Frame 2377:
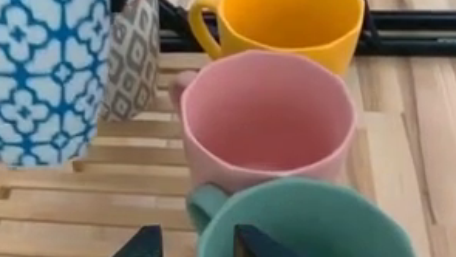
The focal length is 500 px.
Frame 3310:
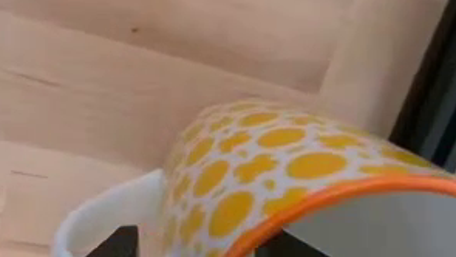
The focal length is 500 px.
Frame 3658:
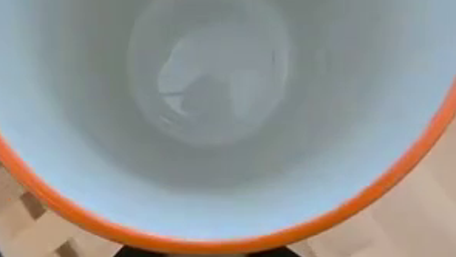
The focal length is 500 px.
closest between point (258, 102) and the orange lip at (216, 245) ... the orange lip at (216, 245)
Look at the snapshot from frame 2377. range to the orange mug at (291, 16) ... 35.7cm
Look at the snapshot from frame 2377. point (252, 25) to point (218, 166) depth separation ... 11.3cm
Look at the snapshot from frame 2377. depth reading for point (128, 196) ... 34.2cm
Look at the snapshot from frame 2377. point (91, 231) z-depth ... 32.2cm
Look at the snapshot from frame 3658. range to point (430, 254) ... 35.1cm
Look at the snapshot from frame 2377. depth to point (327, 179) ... 24.6cm
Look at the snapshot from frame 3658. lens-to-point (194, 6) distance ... 12.5cm
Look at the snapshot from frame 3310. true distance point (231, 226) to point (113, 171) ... 10.7cm
